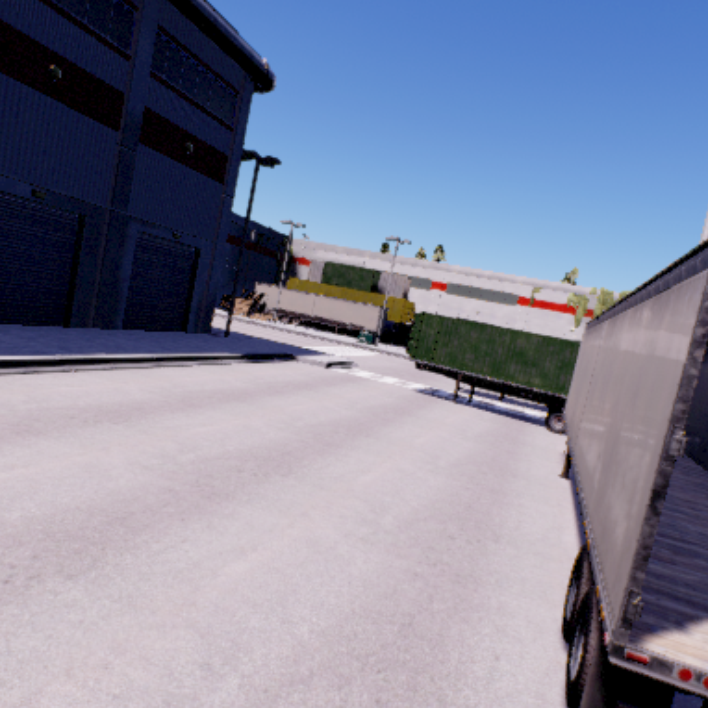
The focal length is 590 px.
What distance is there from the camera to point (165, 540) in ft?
22.9

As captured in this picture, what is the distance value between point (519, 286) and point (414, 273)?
44.1 feet

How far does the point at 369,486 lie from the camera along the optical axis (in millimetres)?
10935

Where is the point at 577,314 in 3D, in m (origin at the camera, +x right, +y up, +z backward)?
(26.63, 4.68, -71.87)

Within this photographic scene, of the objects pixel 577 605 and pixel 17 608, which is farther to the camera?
pixel 577 605

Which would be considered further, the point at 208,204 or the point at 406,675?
the point at 208,204

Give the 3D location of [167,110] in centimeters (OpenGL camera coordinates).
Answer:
(-818, 1062, -2600)

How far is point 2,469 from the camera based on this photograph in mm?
8092

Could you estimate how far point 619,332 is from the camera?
8115mm

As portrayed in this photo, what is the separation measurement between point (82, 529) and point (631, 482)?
5.86m

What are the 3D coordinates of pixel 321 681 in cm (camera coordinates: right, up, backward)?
(-28, -279, -497)

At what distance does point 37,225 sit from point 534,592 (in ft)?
68.3

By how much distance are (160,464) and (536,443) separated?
13616 mm

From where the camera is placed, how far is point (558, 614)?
7.23 metres

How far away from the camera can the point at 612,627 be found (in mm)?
4067

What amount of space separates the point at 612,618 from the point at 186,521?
5.32 meters

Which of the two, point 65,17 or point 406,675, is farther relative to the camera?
point 65,17

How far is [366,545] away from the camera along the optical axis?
8105 millimetres

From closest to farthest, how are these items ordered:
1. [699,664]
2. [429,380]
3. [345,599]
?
1. [699,664]
2. [345,599]
3. [429,380]

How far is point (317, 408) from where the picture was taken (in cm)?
1788

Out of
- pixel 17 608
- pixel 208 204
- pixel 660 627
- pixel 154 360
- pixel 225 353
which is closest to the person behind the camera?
pixel 660 627

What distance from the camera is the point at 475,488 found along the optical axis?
1237 cm

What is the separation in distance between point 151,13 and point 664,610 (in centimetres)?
2664
